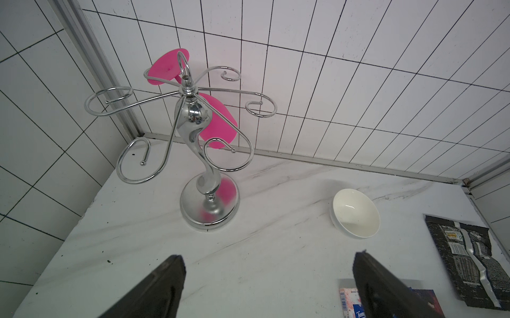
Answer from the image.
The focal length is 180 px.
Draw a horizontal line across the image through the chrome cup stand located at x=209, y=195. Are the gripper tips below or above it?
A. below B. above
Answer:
A
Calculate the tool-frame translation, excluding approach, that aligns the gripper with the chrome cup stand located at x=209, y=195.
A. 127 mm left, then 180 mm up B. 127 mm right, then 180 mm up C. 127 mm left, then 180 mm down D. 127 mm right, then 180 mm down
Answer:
C
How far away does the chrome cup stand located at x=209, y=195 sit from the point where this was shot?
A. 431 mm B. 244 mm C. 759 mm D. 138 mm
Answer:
A
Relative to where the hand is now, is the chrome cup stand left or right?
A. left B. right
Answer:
A
